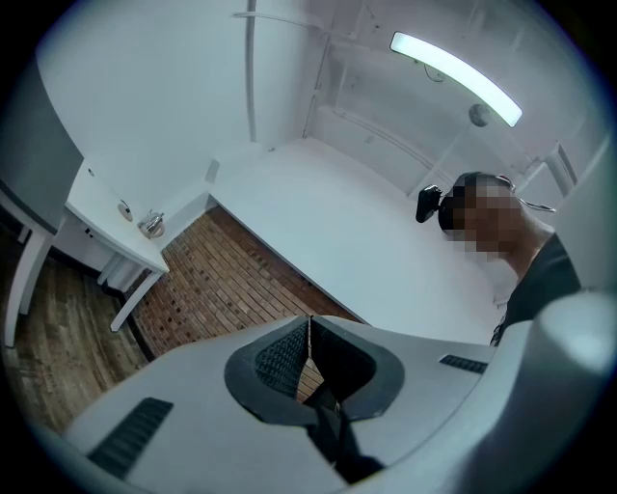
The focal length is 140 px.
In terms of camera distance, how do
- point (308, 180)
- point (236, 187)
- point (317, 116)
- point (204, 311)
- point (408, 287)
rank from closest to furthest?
point (204, 311)
point (408, 287)
point (236, 187)
point (308, 180)
point (317, 116)

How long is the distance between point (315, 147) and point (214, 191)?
56.56 inches

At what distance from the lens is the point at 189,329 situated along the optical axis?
809mm

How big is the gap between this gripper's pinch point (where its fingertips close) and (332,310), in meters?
1.063

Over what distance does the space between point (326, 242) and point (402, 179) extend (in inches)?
54.69

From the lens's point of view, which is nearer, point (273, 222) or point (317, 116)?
point (273, 222)

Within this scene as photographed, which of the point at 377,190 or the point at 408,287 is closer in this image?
the point at 408,287

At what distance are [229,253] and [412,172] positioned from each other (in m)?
2.154

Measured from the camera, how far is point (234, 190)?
1.245 meters

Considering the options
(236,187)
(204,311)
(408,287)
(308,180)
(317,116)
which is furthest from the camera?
(317,116)

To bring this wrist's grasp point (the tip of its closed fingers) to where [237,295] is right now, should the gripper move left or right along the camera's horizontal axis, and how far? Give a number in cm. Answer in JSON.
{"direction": "left", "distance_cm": 52.4}

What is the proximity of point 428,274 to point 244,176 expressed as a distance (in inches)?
82.40

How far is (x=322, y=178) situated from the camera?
1.488 metres

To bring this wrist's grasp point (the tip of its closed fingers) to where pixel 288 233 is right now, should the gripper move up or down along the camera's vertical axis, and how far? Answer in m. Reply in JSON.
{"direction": "up", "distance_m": 0.147}

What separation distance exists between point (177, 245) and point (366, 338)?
1.570 meters

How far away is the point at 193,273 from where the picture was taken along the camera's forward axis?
0.998m

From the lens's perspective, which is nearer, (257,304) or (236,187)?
(257,304)

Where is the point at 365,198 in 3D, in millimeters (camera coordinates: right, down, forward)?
(633, -500, 1453)

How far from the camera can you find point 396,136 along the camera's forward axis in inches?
51.53

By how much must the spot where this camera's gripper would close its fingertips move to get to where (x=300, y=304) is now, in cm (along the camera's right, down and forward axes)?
(-5.6, 39.5, 93.3)

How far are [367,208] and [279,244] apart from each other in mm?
956

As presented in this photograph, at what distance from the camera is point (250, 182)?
1.311 meters

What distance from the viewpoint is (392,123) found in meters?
1.245

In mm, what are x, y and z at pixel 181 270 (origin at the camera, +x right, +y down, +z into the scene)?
(-1046, 216, 986)

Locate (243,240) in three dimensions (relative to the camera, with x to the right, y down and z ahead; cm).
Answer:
(-55.0, -3.6, 120.2)

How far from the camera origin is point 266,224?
44.72 inches

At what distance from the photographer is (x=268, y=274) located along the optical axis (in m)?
1.107
